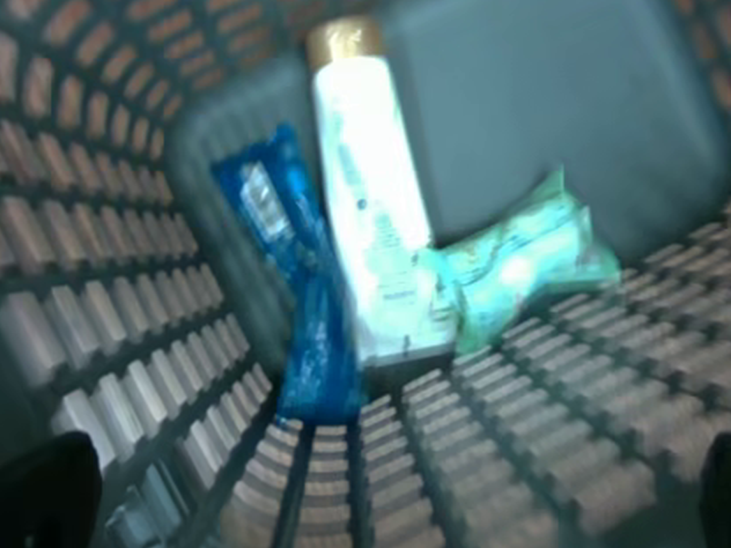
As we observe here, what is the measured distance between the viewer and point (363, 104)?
34.9cm

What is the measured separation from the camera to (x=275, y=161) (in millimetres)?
354

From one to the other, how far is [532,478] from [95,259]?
0.629 feet

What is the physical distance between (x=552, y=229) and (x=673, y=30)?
0.613ft

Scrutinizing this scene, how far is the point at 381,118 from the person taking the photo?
1.149ft

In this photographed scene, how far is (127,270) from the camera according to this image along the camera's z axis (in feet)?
0.848

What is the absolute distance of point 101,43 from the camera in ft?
0.863

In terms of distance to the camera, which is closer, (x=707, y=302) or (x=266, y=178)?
(x=707, y=302)

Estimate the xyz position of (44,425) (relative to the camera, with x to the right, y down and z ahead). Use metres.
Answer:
(-0.090, 0.043, 0.166)

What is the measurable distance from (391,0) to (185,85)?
142 millimetres

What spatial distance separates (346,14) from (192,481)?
0.923 ft

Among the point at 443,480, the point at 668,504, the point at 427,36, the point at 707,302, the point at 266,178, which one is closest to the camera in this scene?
the point at 668,504

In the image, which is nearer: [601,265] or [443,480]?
[443,480]

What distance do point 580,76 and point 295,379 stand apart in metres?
0.281

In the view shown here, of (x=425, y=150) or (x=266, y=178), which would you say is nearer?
(x=266, y=178)

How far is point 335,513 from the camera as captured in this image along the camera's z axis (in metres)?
0.259

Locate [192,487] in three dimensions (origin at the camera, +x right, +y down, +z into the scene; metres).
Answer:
(-0.068, 0.085, 0.231)

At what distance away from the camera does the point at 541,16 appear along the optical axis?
386 mm

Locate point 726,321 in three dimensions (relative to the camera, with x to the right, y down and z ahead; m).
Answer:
(0.167, 0.022, 0.256)

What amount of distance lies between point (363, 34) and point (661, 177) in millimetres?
229

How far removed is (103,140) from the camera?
28.9 centimetres

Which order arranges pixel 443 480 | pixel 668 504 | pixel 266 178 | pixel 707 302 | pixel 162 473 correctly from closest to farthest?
pixel 668 504, pixel 162 473, pixel 443 480, pixel 707 302, pixel 266 178

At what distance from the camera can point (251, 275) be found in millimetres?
376
